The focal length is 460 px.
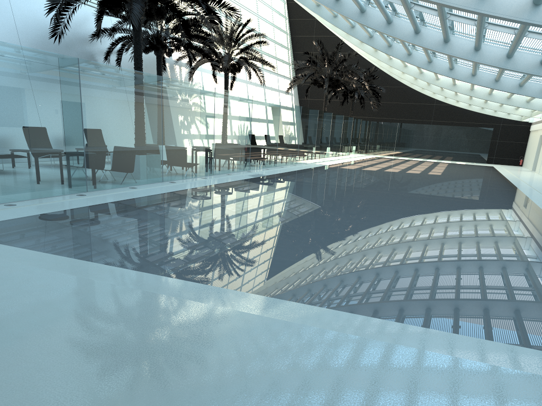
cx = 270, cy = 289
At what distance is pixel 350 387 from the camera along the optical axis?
9.83ft

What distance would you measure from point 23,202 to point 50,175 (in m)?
0.93

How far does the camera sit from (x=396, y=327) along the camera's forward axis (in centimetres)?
408

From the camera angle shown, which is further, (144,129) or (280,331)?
(144,129)

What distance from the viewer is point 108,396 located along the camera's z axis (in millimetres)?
2728

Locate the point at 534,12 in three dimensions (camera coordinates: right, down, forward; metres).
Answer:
(4.88, -5.12, 8.54)

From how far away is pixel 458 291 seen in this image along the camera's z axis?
5211 millimetres

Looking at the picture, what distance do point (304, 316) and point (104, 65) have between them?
8495mm

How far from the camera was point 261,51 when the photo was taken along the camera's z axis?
3364 cm

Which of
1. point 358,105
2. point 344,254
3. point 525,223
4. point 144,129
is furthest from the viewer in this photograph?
point 358,105

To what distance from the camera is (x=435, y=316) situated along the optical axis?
173 inches

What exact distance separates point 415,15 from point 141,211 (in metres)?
10.2

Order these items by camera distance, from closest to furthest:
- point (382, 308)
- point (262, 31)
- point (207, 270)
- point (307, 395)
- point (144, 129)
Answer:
point (307, 395) < point (382, 308) < point (207, 270) < point (144, 129) < point (262, 31)

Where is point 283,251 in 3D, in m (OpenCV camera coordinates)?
(0.17, -0.51, 6.39)

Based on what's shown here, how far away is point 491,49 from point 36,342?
15.6 metres

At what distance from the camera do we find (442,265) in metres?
6.25

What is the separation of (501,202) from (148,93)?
10.2m

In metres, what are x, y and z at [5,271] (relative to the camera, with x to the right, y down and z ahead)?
(-2.73, -0.18, 4.74)

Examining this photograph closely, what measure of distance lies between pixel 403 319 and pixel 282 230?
3.80 metres

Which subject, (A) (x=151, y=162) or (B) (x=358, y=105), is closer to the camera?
(A) (x=151, y=162)

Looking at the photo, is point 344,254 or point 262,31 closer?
point 344,254

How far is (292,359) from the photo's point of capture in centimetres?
331

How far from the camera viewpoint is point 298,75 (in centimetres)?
2758
